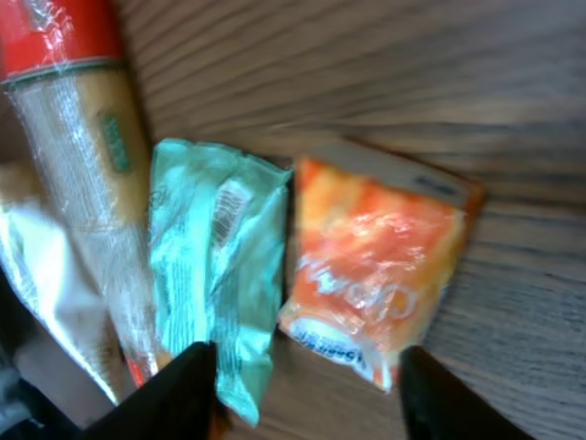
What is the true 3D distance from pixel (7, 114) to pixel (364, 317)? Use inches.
15.1 in.

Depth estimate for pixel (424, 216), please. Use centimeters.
10.5 cm.

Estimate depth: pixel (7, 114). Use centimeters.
35.8 cm.

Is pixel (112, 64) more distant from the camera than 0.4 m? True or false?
False.

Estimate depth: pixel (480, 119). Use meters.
0.110 m.

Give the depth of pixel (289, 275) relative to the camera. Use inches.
7.2 in.

